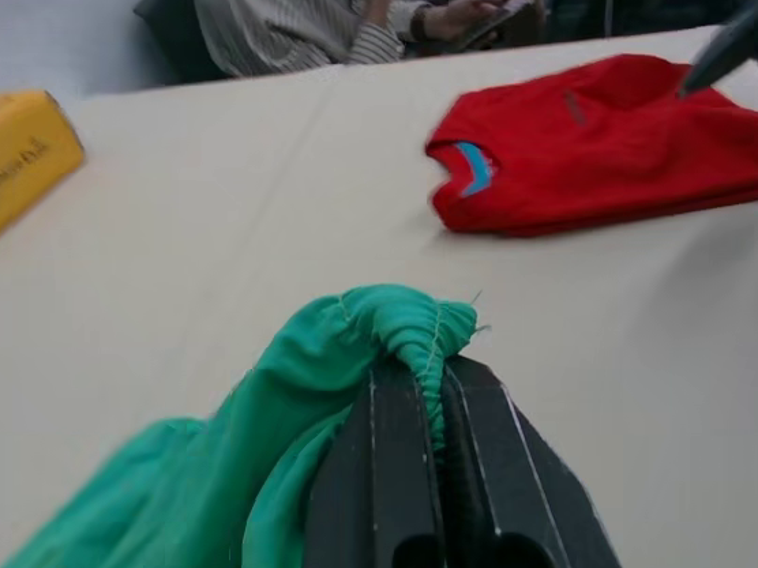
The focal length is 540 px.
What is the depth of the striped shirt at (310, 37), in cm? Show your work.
Real size ≈ 37.7 cm
Edges: (205, 37), (408, 37)
Apparent size = 408 - 205 = 203 px
Depth = focal length * real size / apparent size = 540 * 37.7 / 203 = 100.3 cm
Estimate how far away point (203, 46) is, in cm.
90.9
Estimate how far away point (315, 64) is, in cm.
96.7
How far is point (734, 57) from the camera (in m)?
0.25
